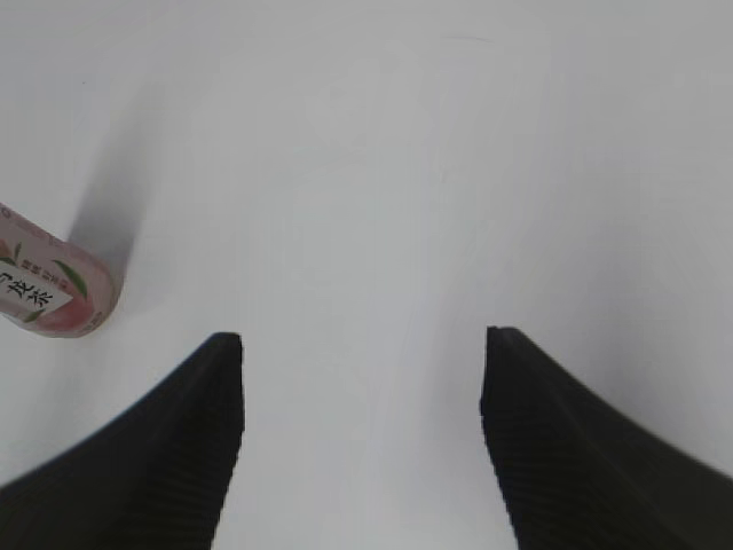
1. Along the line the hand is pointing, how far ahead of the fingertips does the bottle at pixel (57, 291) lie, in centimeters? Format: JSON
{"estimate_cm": 20.8}
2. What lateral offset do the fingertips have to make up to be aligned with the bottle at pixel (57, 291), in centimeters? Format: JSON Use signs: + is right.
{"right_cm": -18.1}
